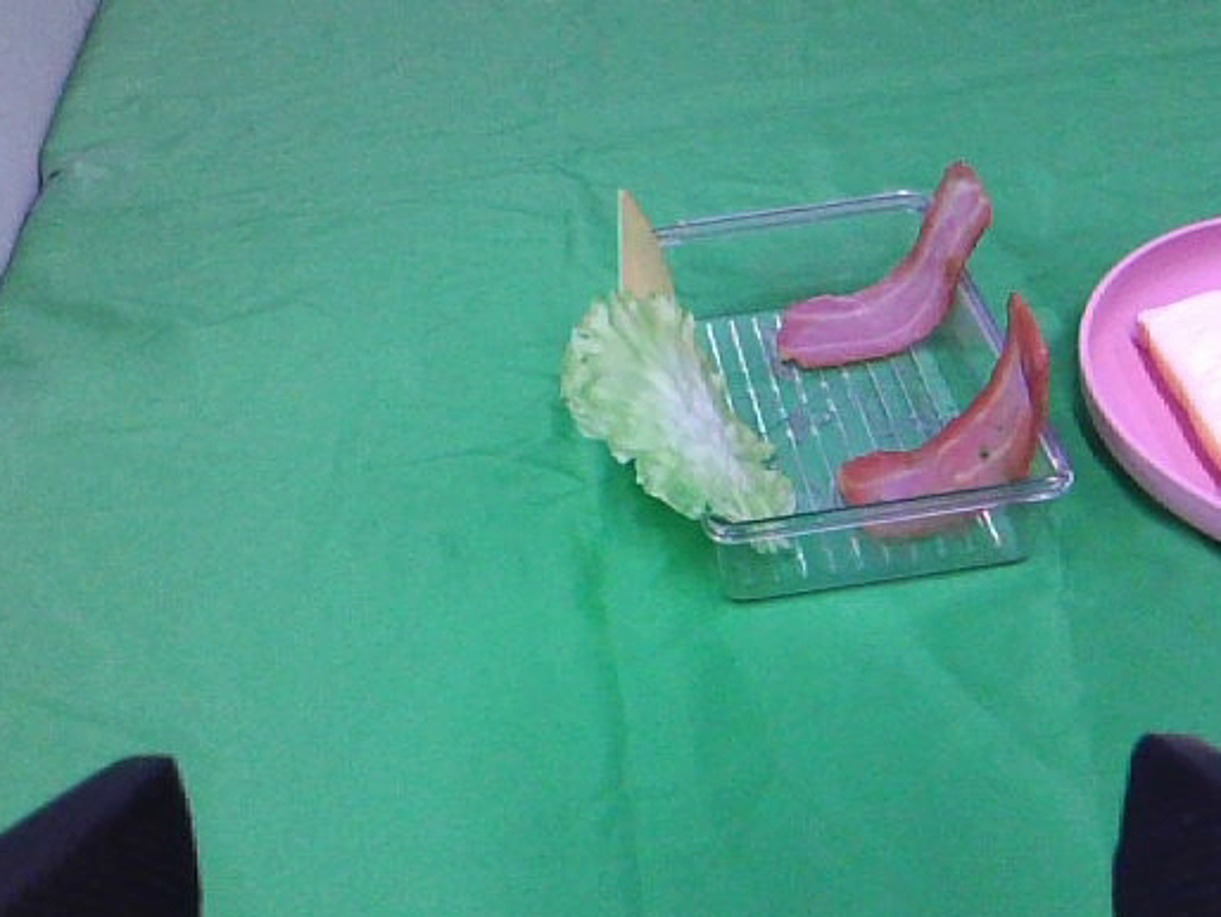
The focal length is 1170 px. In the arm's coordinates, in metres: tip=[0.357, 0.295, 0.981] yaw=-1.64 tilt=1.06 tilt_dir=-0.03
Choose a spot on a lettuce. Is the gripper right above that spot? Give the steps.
Lettuce: at (642, 390)
Spot straight below the gripper: below the picture
Offset right in the picture ≈ -0.010 m
Offset up in the picture ≈ 0.264 m
Picture right, in the arm's axes = (cos(yaw), sin(yaw)) = (cos(-1.64), sin(-1.64)) = (-0.069, -0.998)
Picture up, in the arm's axes = (-sin(yaw), cos(yaw)) = (0.998, -0.069)
Move = offset right × picture right + offset up × picture up = -0.010 × (-0.069, -0.998) + 0.264 × (0.998, -0.069) = (0.264, -0.008) m
Goal = tip + move = (0.357, 0.295) + (0.264, -0.008) = (0.621, 0.287) m
Distance to move = √(0.264² + (-0.008)²) = 0.264 m
Lined up (within 0.02 m)? 0.264 ≥ 0.02, so no
